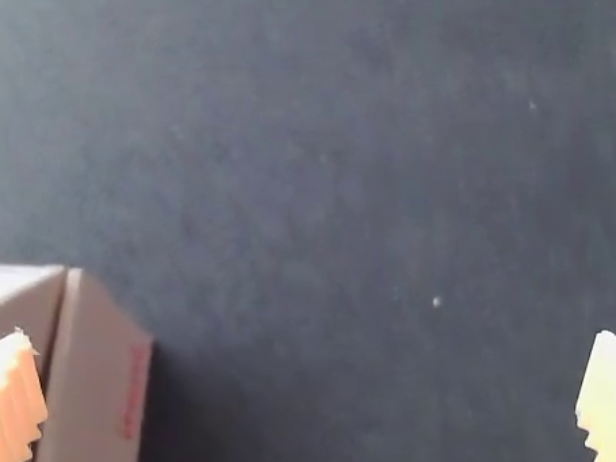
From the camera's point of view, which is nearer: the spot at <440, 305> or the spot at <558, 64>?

spot at <440, 305>

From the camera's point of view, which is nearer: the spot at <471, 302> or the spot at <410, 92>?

spot at <471, 302>

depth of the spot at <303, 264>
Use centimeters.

36.6

